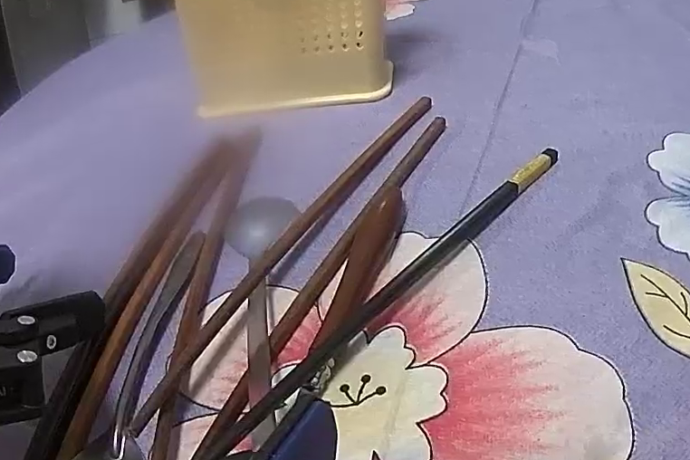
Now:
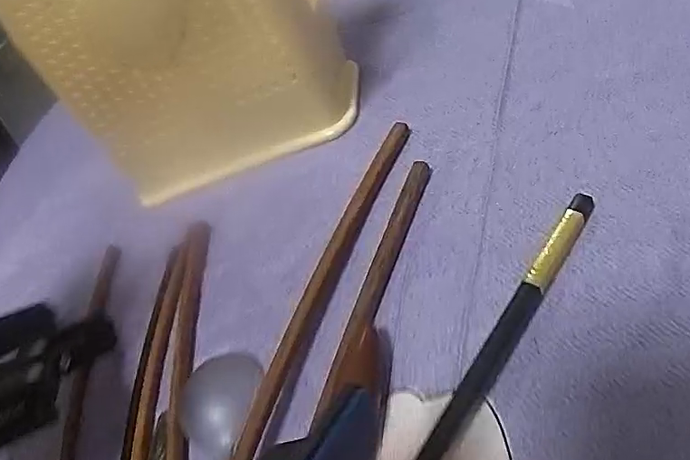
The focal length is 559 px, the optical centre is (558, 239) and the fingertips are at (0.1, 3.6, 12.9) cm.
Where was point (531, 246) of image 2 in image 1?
[513, 170]
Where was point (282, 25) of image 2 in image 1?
[368, 7]
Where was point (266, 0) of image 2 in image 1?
out of view
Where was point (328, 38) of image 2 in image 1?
[381, 37]
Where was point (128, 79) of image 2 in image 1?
[241, 7]
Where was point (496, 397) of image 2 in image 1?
[479, 242]
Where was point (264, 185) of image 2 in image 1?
[310, 118]
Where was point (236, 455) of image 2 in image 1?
[266, 255]
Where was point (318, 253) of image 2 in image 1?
[355, 155]
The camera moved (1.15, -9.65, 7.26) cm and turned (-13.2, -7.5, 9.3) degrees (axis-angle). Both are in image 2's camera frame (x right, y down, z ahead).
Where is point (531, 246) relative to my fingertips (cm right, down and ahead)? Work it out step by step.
Same point in image 1: (513, 170)
Lens distortion: small
Without the rotation = (513, 170) rotated by (13.2, 7.5, -9.3) degrees = (564, 37)
Shift in y = 37 - 246 = -209 px
Pixels from centre = 37 - 239 = -202 px
Depth = (focal length * move down - pixels from centre * move ahead) / shift = (559 * (-9.65) - (-202) * 7.26) / (-209) = (-5394.35 - (-1466.52)) / (-209) = -3927.83 / (-209) = 18.8 cm
Right of the camera = (x - centre x) * depth / focal length = (531 - 558) * 18.8 / 559 = -0.9 cm
Down from the camera = (y - centre y) * depth / focal length = (246 - 239) * 18.8 / 559 = 0.2 cm
Offset = (right, down, depth) - fingertips = (-0.9, 0.2, 18.8) - (0.1, 3.6, 12.9) = (-1.0, -3.4, 5.9) cm
Would the fingertips close on that exact spot? no
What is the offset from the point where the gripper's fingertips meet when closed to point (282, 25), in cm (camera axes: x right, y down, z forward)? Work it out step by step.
Same point in image 1: (368, 7)
Lens distortion: significant, but it mostly cancels in the depth
Without the rotation = (368, 7) rotated by (13.2, 7.5, -9.3) degrees = (380, -115)
Shift in y = -115 - 25 = -140 px
Pixels from centre = -115 - 239 = -354 px
Depth = (focal length * move down - pixels from centre * move ahead) / shift = (559 * (-9.65) - (-354) * 7.26) / (-140) = (-5394.35 - (-2570.04)) / (-140) = -2824.31 / (-140) = 20.2 cm
Right of the camera ~ -11.6 cm
Down from the camera ~ -8.9 cm
Offset = (right, down, depth) - fingertips = (-11.6, -8.9, 20.2) - (0.1, 3.6, 12.9) = (-11.7, -12.5, 7.3) cm
Would the fingertips close on that exact spot? no
